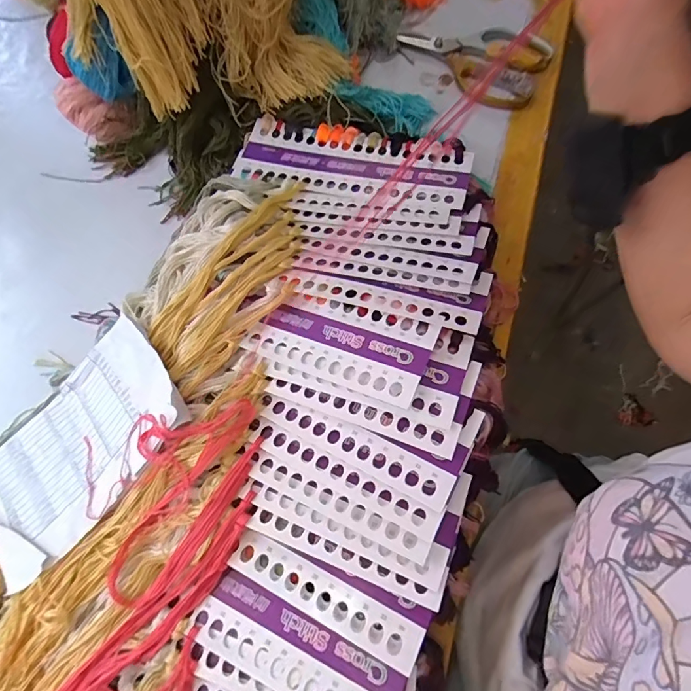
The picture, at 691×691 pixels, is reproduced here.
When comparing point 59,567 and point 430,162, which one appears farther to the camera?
point 430,162

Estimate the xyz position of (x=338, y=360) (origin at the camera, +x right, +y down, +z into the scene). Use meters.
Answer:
(-0.006, 0.013, 0.363)

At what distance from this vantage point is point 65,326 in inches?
18.20

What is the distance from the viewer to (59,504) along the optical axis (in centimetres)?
36.8

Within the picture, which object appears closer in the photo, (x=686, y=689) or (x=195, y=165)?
(x=686, y=689)

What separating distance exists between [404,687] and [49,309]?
47.8 cm

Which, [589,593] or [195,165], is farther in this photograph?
[195,165]

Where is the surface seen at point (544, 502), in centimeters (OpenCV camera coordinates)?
(18.9, 15.0, 41.7)

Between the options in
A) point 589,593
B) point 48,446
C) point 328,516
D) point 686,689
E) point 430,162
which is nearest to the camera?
point 686,689

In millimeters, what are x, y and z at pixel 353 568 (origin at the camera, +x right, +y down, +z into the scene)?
(6, 156, 305)

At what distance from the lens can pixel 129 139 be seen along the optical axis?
52.1cm

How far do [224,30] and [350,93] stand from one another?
0.14 metres

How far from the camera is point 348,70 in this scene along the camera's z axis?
1.571 ft

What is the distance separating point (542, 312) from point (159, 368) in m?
1.06

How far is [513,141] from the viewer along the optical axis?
50.4 cm

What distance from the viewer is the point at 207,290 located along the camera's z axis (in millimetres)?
409

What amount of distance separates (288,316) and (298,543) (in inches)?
7.35

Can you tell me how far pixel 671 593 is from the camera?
0.602ft

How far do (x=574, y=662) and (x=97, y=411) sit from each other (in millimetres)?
394

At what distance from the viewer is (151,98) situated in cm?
46.4

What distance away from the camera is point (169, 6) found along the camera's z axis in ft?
1.29

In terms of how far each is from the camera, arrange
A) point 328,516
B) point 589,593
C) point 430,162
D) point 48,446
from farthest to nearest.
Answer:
point 430,162 > point 48,446 > point 328,516 > point 589,593

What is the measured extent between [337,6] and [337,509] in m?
0.53
